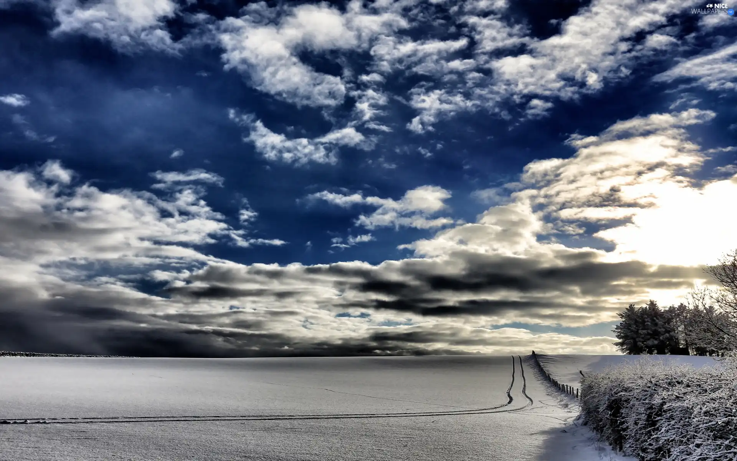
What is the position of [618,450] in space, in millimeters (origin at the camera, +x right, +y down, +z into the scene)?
(6347, 5568, 12648)

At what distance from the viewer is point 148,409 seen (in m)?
21.0

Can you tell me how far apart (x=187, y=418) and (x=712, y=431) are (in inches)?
656

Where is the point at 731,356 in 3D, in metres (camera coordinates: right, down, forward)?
(7.46, 2.58, 10.23)

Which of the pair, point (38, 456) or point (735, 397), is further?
point (38, 456)

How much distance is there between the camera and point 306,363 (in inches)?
2731

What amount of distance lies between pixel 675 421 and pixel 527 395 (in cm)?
2777

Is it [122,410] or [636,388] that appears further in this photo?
[122,410]

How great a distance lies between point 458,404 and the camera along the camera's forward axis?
2789cm

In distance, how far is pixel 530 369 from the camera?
61656 mm

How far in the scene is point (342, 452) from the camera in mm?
13305

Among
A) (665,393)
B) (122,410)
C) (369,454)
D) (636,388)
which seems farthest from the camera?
(122,410)

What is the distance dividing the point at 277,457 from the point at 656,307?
78.8 m

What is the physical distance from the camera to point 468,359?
78562 millimetres

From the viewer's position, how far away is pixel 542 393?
36781mm

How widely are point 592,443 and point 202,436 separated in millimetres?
11621

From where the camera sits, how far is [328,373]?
51875mm

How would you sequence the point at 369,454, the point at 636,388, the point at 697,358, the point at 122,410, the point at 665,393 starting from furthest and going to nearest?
1. the point at 697,358
2. the point at 122,410
3. the point at 369,454
4. the point at 636,388
5. the point at 665,393

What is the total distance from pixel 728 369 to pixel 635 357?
202 feet

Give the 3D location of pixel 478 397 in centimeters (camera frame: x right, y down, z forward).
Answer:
(717, 1085, 3250)

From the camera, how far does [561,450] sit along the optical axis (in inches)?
574

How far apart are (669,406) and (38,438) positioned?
601 inches

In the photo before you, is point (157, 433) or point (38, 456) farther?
point (157, 433)
